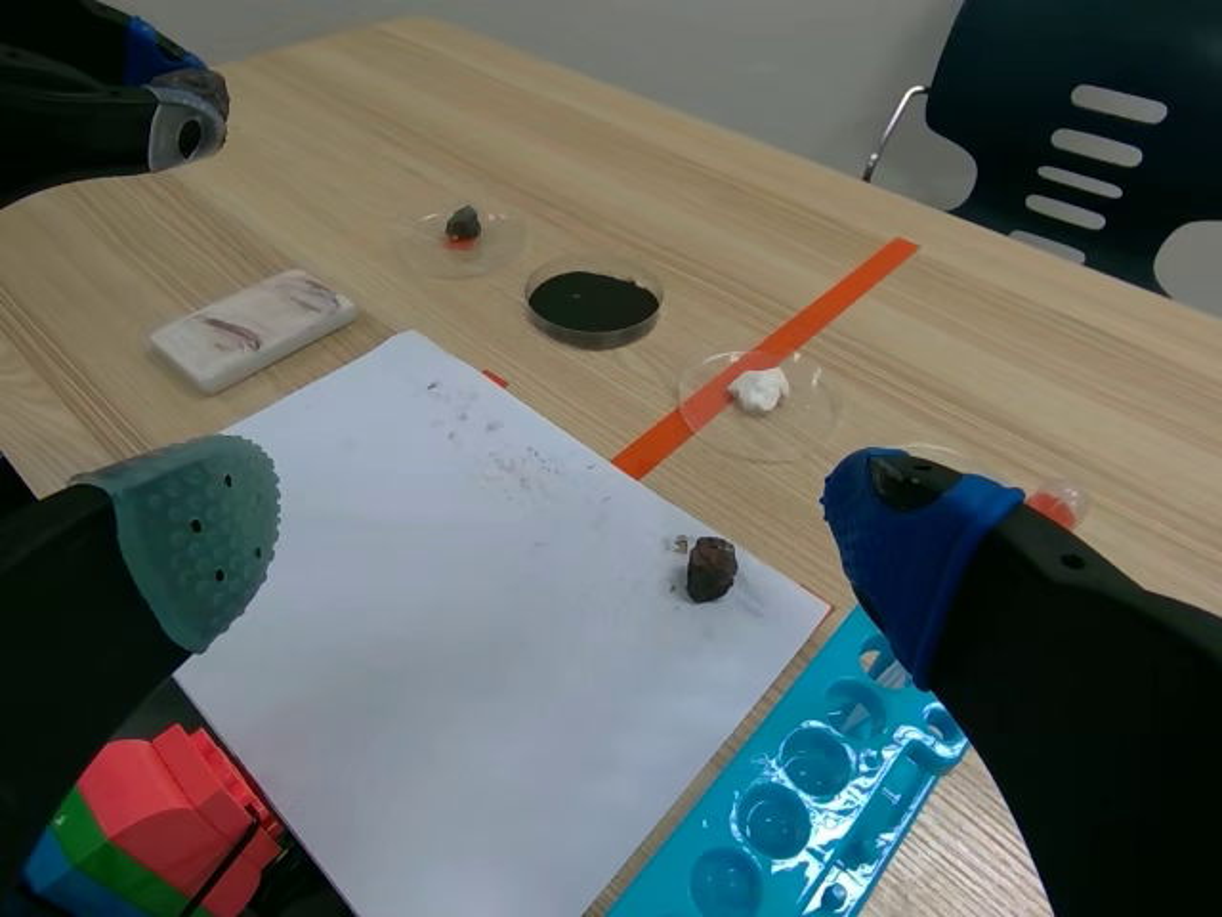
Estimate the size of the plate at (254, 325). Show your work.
Actual size ≈ 10.0 cm
Edges: (173, 366), (337, 293)
Size in pixels = √((337 - 173)² + (366 - 293)²) = 180 px
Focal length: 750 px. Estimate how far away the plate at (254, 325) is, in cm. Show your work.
Depth = focal length × actual size / size in pixels = 750 × 10.0 / 180 = 41.7 cm
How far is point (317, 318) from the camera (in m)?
0.44
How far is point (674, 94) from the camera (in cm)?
118.9
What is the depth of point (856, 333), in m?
0.47
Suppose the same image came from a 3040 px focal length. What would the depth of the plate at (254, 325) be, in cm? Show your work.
Depth = focal length × actual size / size in pixels = 3040 × 10.0 / 180 = 168.9 cm
